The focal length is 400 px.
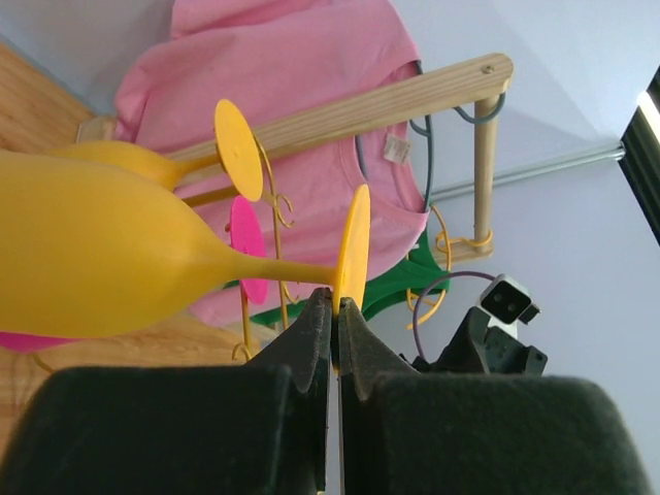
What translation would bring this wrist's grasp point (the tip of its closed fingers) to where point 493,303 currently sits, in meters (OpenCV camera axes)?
(0.173, 0.039, 0.292)

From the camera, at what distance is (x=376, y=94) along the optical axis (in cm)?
46.1

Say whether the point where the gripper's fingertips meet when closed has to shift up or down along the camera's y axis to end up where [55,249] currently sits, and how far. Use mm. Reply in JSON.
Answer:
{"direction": "up", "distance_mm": 19}

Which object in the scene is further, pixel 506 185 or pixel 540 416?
pixel 506 185

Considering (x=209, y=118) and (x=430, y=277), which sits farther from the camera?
(x=430, y=277)

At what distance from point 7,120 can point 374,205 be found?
464 millimetres

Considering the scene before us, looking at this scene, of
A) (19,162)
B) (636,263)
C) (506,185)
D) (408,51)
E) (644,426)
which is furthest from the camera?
(506,185)

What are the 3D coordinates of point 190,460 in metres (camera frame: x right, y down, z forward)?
(-0.011, 0.016, 0.030)

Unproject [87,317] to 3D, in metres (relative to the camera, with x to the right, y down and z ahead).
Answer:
(-0.071, 0.019, 0.114)

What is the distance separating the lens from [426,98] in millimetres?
441

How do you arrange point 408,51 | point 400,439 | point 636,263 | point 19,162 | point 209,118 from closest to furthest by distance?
point 400,439, point 19,162, point 408,51, point 209,118, point 636,263

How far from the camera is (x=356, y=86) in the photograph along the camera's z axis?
0.484 meters

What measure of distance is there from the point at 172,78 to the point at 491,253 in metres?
0.688

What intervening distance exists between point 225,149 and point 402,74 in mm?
291

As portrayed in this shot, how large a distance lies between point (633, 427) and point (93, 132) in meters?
1.056

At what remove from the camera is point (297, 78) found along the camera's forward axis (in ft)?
1.646

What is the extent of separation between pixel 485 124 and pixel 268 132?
10.43 inches

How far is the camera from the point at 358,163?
1.673 feet

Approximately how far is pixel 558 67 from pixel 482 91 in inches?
15.69

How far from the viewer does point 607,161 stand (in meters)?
0.929

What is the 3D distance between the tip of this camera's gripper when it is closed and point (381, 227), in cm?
37.5

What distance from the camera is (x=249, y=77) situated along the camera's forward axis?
1.671 ft

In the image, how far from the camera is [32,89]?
0.530 meters

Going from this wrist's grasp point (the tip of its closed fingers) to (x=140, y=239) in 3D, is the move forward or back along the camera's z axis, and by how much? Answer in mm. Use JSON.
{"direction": "back", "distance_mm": 36}

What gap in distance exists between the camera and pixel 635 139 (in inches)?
111.73

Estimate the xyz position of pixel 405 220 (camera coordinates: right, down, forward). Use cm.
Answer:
(8.7, -3.9, 50.9)

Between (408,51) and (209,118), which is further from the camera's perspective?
(209,118)
